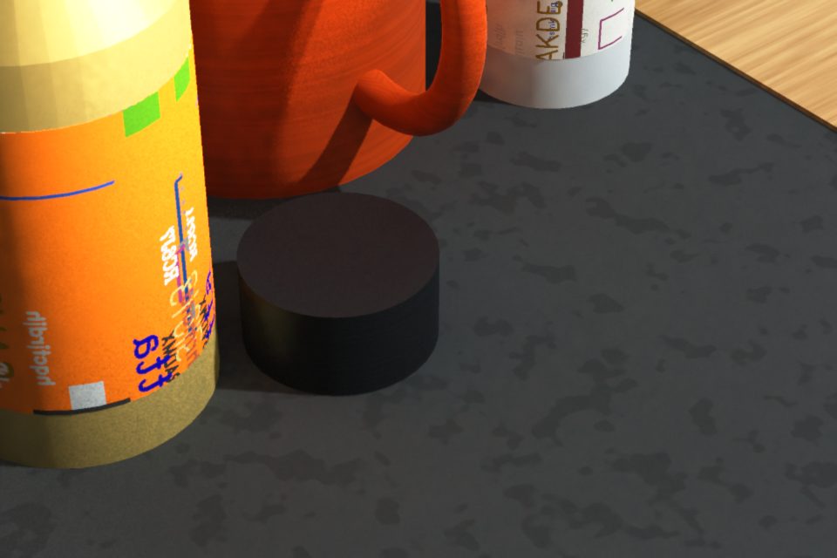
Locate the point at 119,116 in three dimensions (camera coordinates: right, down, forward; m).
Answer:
(-0.054, -0.029, 0.352)

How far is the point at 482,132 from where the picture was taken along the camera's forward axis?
0.493 metres

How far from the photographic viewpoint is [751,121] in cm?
49.6

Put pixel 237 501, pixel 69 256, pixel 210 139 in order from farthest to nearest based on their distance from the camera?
pixel 210 139, pixel 237 501, pixel 69 256

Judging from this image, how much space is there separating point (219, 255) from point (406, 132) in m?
0.052

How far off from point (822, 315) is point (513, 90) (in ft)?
0.353

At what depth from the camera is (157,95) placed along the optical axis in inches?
14.06

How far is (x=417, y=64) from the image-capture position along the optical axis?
48.1 cm

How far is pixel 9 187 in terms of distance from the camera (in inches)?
13.93

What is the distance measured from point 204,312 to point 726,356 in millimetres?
115

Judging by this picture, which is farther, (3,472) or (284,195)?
(284,195)

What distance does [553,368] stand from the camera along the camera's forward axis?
0.423m

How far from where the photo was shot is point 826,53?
519mm

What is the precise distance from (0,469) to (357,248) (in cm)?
8.8

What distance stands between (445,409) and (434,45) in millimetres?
144

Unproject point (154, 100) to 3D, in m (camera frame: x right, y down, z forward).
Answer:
(-0.048, -0.033, 0.357)

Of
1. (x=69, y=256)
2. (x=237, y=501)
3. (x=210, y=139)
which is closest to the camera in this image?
(x=69, y=256)

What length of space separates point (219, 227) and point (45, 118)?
0.391 ft

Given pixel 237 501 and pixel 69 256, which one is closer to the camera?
pixel 69 256

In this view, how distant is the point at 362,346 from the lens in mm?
408

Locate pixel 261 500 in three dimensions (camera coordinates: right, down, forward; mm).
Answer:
(-32, 45, 392)

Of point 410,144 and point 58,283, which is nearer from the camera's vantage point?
point 58,283

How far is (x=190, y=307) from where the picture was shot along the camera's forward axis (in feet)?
1.291
